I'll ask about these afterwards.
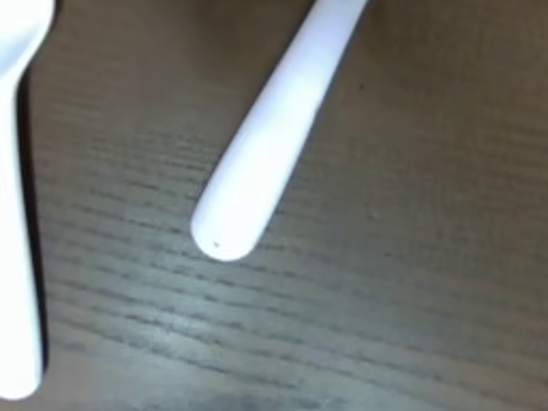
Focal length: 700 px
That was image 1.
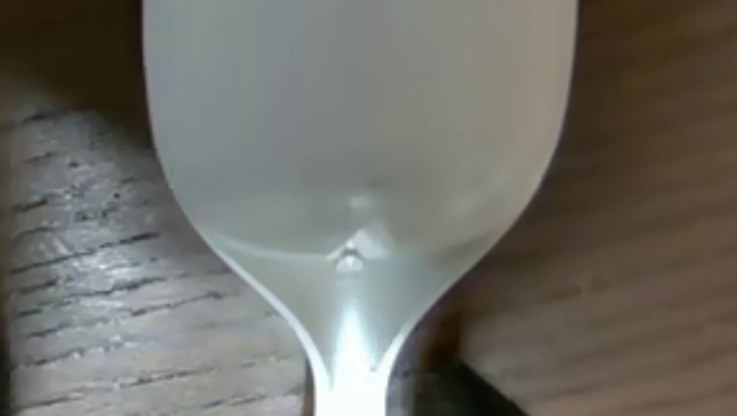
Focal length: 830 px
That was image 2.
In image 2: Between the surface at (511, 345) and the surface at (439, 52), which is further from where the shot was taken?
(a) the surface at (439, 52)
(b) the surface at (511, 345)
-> (b) the surface at (511, 345)
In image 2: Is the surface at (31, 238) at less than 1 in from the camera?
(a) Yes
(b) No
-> (b) No
